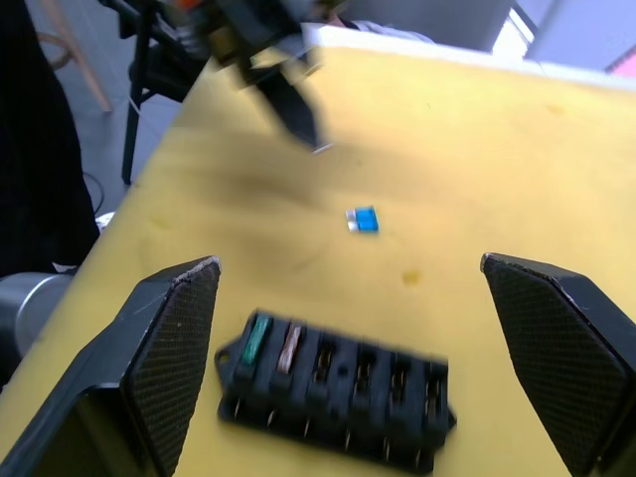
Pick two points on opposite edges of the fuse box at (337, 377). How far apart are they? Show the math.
Real size ≈ 4.4 cm
Opposite edges: (320, 443), (349, 337)
Size in pixels = √((349 − 320)² + (443 − 337)²) = 110 px
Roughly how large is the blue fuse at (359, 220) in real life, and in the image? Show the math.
Real size ≈ 1.9 cm
Opposite edges: (347, 220), (377, 220)
Size in pixels = 377 − 347 = 30 px
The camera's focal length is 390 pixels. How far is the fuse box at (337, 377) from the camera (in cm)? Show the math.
Depth = focal length × real size / size in pixels = 390 × 4.4 / 110 = 15.6 cm
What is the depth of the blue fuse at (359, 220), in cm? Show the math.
Depth = focal length × real size / size in pixels = 390 × 1.9 / 30 = 24.7 cm
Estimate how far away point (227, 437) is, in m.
0.164
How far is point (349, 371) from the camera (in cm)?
15.7
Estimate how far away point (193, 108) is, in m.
0.316
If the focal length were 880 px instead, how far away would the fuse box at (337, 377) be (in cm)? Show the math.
Depth = focal length × real size / size in pixels = 880 × 4.4 / 110 = 35.2 cm
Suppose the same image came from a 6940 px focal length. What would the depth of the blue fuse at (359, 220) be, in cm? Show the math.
Depth = focal length × real size / size in pixels = 6940 × 1.9 / 30 = 439.5 cm
